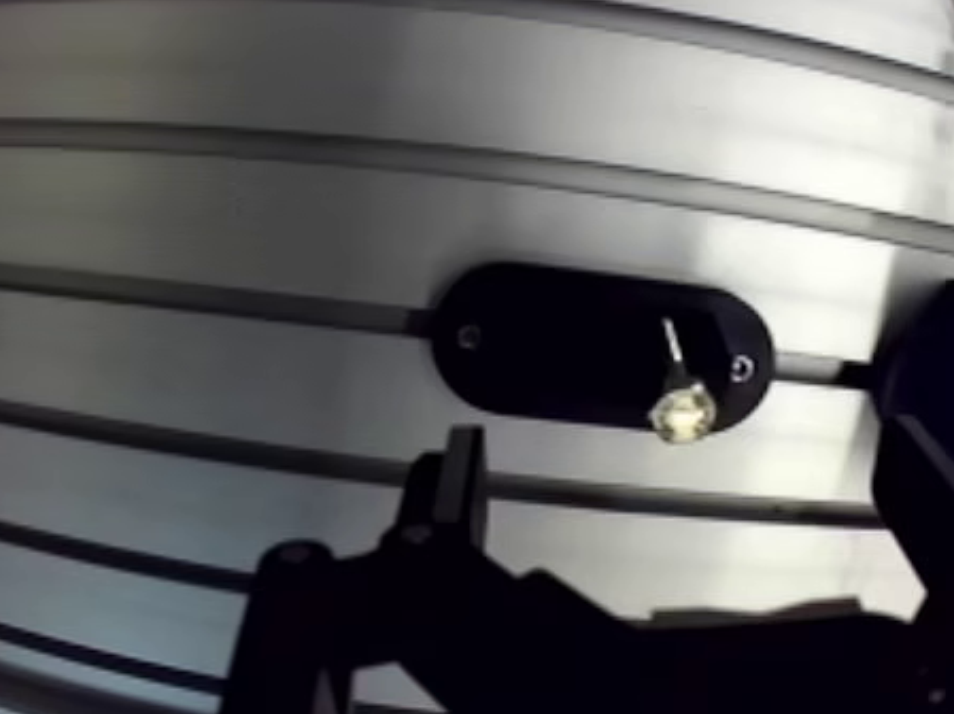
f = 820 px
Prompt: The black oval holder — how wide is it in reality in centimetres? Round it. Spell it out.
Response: four centimetres

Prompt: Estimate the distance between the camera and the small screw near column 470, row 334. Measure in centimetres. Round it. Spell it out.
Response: twenty-four centimetres

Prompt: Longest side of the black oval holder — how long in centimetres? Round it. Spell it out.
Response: ten centimetres

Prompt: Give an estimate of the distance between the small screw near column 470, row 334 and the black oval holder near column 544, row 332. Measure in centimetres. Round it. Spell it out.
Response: two centimetres

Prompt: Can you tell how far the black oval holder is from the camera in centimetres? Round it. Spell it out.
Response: twenty-three centimetres

